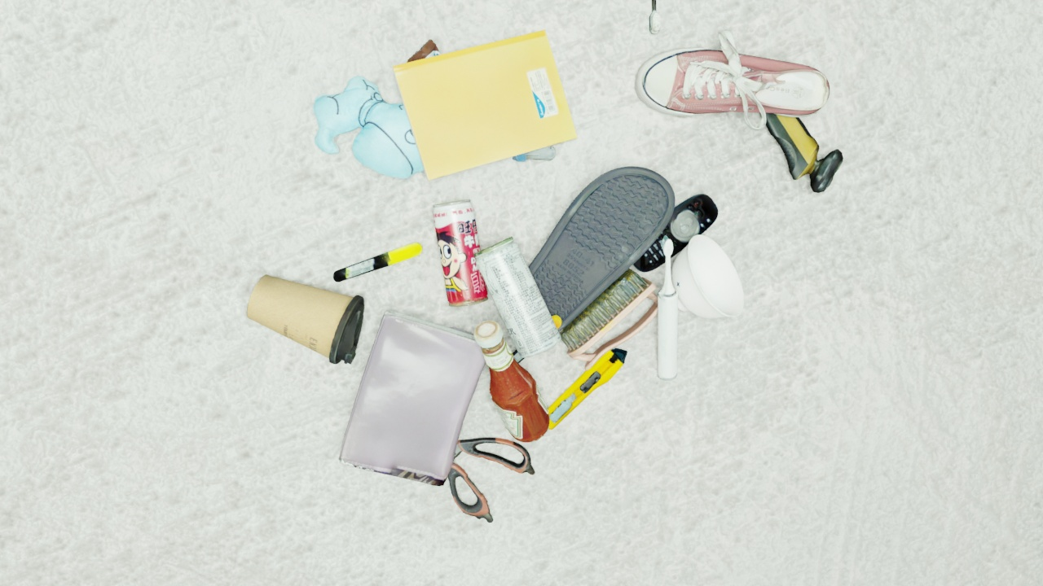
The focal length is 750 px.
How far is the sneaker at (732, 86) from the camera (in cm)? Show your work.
Opposite edges: (640, 67), (828, 100)
Actual size across the view ≈ 23.6 cm
Apparent size = √((828 - 640)² + (100 - 67)²) = 191 px
Distance = focal length × actual size / apparent size = 750 × 23.6 / 191 = 92.7 cm
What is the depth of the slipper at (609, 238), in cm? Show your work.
Opposite edges: (662, 176), (542, 296)
Actual size across the view ≈ 22.1 cm
Apparent size = √((662 - 542)² + (296 - 176)²) = 170 px
Distance = focal length × actual size / apparent size = 750 × 22.1 / 170 = 97.5 cm
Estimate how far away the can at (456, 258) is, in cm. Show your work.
Opposite edges: (451, 201), (468, 304)
Actual size across the view ≈ 13.5 cm
Apparent size = √((468 - 451)² + (304 - 201)²) = 104 px
Distance = focal length × actual size / apparent size = 750 × 13.5 / 104 = 97.4 cm
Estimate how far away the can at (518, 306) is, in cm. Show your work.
Opposite edges: (491, 245), (542, 352)
Actual size across the view ≈ 14.9 cm
Apparent size = √((542 - 491)² + (352 - 245)²) = 119 px
Distance = focal length × actual size / apparent size = 750 × 14.9 / 119 = 93.9 cm
